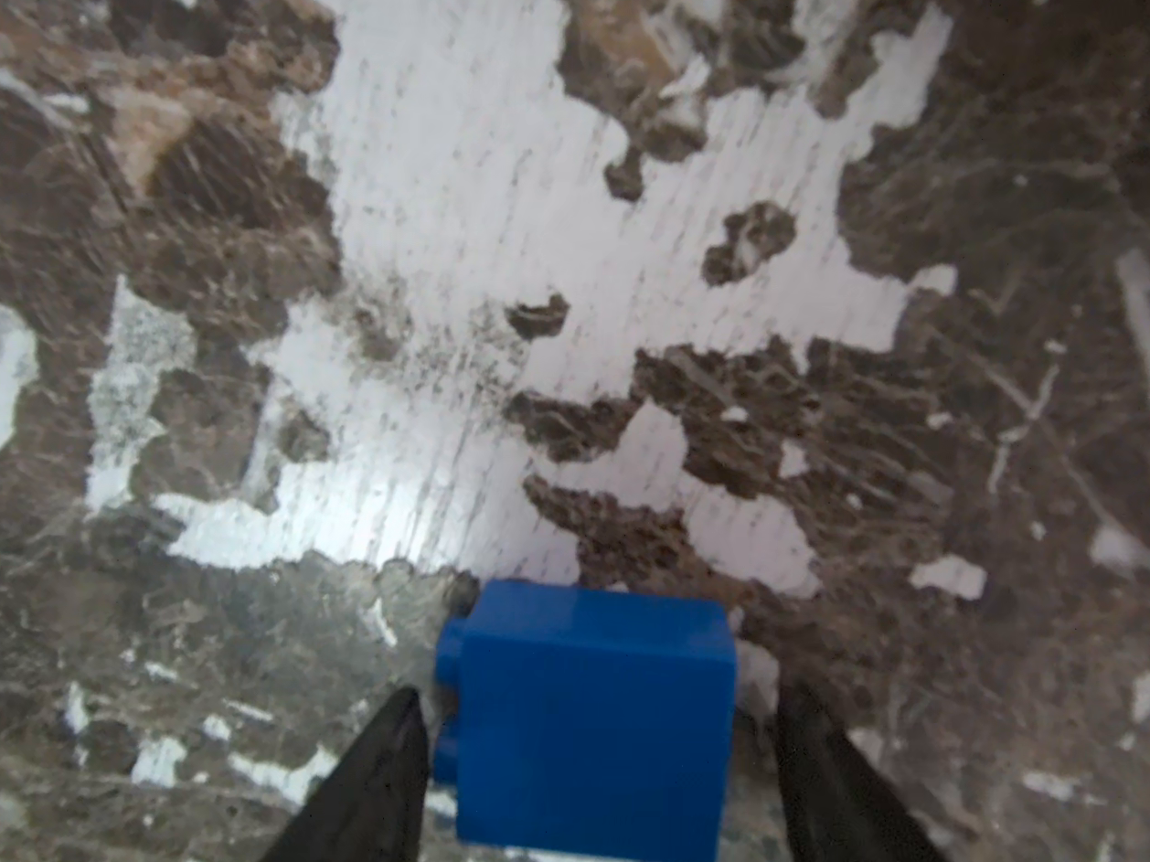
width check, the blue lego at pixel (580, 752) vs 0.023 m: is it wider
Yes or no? Yes
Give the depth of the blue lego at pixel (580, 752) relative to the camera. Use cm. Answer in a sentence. From the lens, the blue lego at pixel (580, 752) is about 8.8 cm away.
